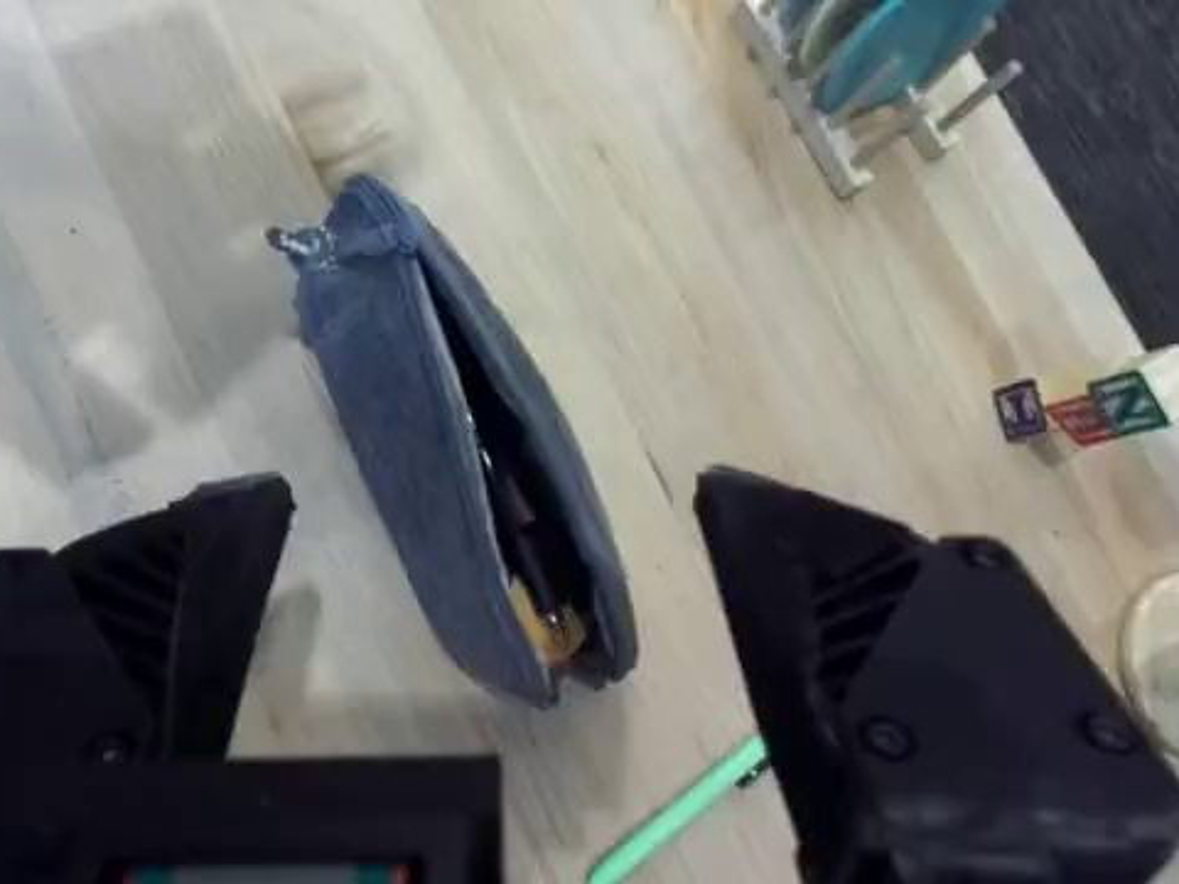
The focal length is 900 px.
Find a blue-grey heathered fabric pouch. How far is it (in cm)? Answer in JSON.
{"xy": [453, 418], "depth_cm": 33.7}
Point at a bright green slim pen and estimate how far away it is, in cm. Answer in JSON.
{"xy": [740, 764], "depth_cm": 41.2}
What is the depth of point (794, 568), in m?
0.142
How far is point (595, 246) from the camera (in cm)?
46.3
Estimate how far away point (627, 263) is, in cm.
46.5
